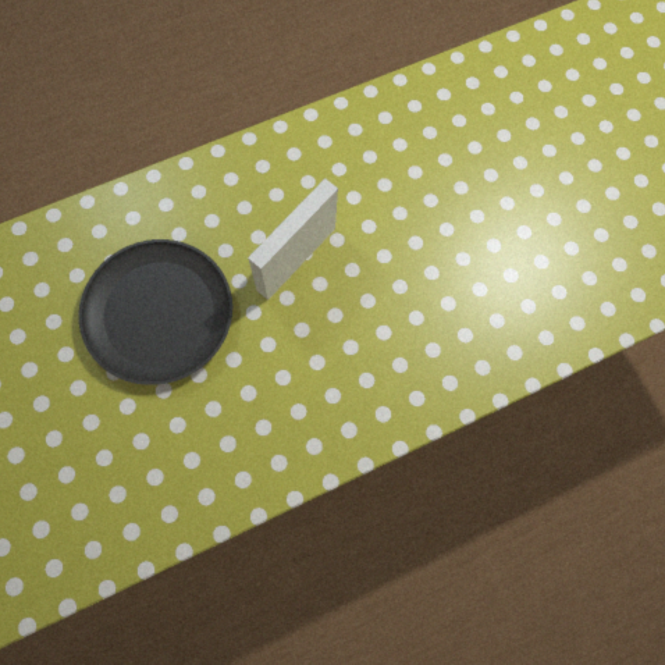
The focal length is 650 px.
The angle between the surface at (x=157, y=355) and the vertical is 90 deg.
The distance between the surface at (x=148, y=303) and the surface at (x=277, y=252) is 21.5 cm.
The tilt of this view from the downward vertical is 15 deg.
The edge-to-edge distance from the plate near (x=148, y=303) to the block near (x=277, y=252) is 3.4 cm.
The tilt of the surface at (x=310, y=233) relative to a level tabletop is 90 deg.
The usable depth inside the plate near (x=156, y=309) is 1.6 cm.
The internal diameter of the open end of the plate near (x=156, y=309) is 19.4 cm.
